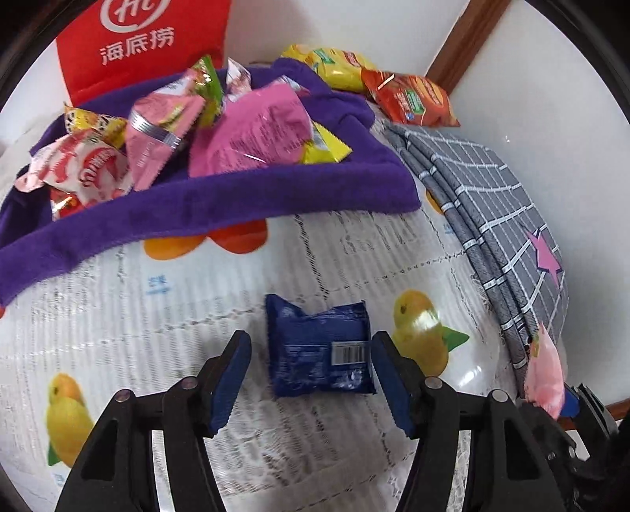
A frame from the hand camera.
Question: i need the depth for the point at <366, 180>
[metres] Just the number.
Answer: 0.161

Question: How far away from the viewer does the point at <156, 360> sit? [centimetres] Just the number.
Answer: 10.5

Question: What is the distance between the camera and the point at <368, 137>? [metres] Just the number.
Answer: 0.177

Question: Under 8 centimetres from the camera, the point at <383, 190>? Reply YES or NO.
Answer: NO

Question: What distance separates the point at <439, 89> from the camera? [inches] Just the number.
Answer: 11.3

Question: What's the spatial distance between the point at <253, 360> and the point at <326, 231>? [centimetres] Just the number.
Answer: 9.7

